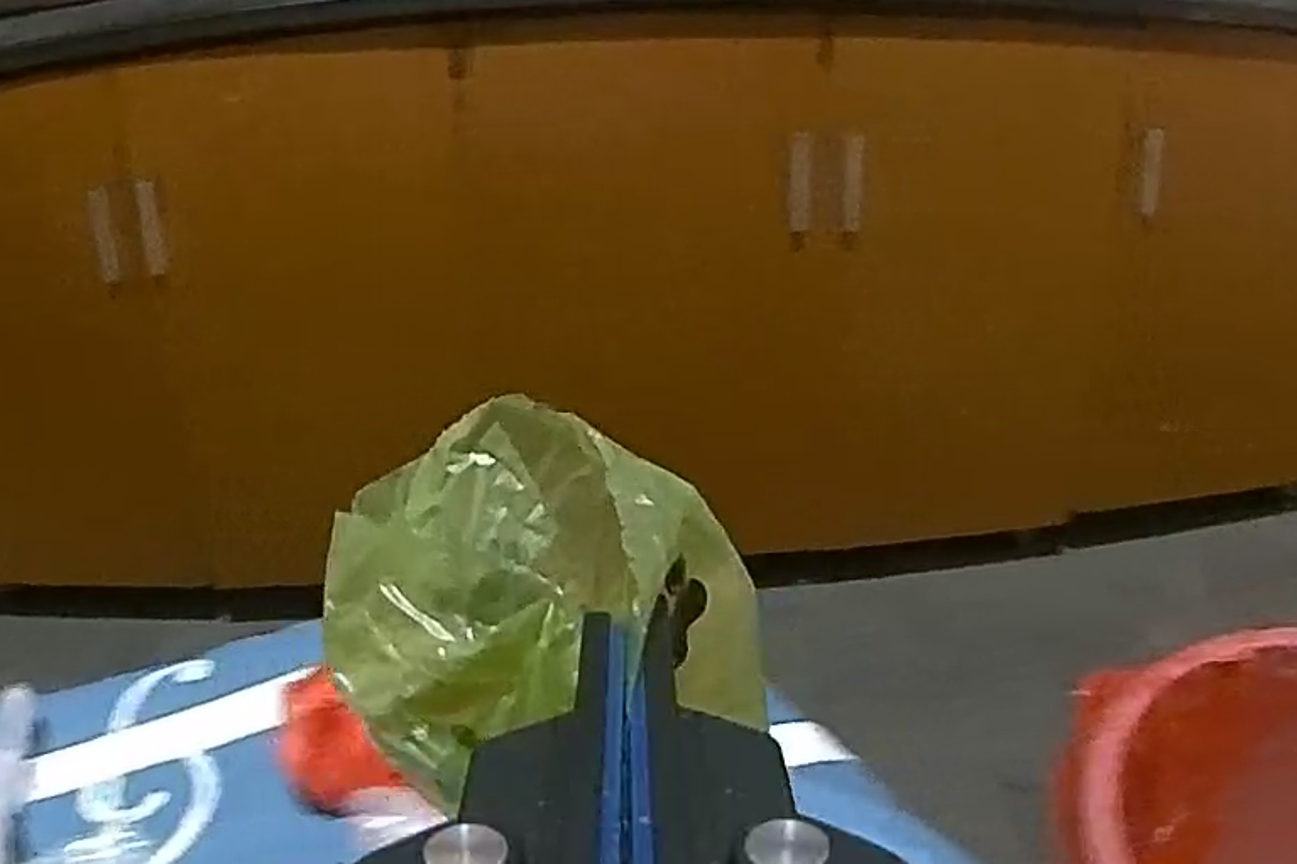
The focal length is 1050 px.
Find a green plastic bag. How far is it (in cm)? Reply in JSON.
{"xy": [467, 567], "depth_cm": 12.9}
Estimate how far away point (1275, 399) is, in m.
1.268
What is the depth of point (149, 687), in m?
0.447
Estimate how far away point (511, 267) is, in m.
1.108
